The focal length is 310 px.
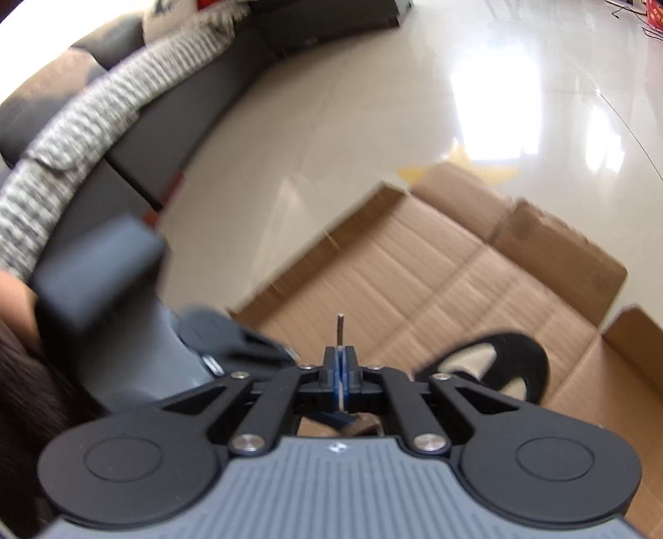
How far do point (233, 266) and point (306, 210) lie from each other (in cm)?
13.9

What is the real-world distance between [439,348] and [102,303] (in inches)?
10.19

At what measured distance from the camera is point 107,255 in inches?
4.47

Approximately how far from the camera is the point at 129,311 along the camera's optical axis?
5.17 inches

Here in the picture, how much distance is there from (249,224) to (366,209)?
22.1cm

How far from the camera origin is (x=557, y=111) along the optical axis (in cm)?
36.3

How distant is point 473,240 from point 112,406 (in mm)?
338

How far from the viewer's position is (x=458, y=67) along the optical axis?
20.83 inches

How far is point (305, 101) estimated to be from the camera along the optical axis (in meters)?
0.684

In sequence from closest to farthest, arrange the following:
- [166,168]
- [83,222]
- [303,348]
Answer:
[303,348]
[83,222]
[166,168]

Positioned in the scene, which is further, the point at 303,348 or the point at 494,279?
the point at 303,348

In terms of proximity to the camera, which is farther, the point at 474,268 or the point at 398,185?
the point at 398,185

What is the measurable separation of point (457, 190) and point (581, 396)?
26.1cm

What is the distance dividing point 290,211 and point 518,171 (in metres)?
0.334

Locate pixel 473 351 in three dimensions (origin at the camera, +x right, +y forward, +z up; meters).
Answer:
(0.098, 0.211, -0.056)

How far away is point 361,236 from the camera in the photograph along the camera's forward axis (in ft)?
1.221

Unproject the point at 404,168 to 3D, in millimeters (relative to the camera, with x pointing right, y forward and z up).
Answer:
(89, 416, 156)

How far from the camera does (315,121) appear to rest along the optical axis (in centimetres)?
59.9

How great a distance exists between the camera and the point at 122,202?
1.801 ft

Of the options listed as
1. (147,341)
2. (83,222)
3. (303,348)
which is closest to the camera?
(147,341)

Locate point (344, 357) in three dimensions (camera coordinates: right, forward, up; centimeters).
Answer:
(0.1, 11.7, -3.1)

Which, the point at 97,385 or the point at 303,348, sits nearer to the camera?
the point at 97,385

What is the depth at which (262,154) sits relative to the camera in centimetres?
60.8
